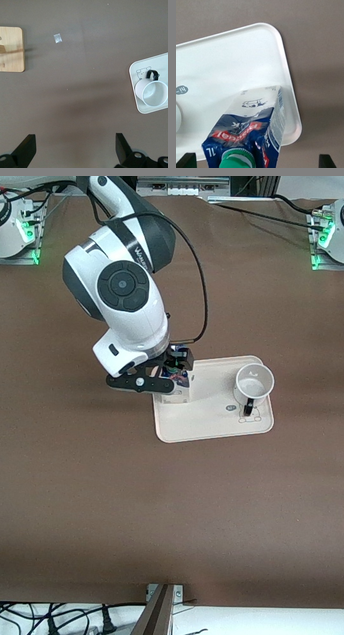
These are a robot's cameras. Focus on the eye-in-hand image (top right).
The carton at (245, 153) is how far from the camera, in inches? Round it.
That's 7 in.
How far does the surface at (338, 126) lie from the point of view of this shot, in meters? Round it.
0.37 m.
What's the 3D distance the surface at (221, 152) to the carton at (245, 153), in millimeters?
~23 mm
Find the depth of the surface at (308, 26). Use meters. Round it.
0.34 m, roughly.
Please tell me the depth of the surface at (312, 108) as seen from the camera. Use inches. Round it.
Depth: 14 in.
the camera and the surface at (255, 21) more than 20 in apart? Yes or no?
No
